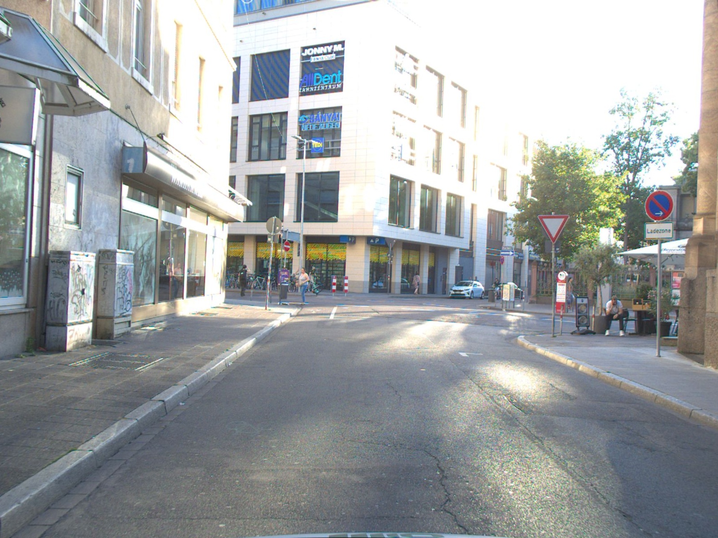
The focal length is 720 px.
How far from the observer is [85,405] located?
23.5ft

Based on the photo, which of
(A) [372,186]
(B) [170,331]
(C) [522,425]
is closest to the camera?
(C) [522,425]

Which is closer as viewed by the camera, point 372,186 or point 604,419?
point 604,419

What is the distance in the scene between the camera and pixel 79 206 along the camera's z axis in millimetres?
12341

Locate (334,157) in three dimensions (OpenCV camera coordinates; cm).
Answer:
(-171, -750, 5076)

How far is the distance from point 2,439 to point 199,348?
22.7ft

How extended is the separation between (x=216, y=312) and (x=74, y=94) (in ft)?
40.0

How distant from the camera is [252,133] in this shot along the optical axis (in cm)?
5522

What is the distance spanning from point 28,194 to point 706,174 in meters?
13.3

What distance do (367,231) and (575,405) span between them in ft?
134

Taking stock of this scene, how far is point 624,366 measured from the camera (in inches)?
477

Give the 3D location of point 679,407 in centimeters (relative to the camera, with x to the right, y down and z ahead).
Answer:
(412, 170, 940)

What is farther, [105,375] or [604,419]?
[105,375]

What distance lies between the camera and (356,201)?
163 feet

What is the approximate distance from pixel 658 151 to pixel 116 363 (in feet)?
194

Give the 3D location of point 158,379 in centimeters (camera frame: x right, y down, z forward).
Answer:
(-255, 133, 919)

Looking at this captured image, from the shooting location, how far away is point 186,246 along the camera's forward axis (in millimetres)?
20647

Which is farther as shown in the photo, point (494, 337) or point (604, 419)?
point (494, 337)

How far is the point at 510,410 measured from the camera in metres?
8.24

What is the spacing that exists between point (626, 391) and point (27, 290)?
348 inches

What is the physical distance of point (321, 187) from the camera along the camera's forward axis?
256 ft

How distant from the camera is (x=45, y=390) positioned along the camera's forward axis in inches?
310

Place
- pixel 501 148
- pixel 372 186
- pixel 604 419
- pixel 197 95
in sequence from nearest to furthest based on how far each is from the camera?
pixel 604 419 < pixel 197 95 < pixel 372 186 < pixel 501 148
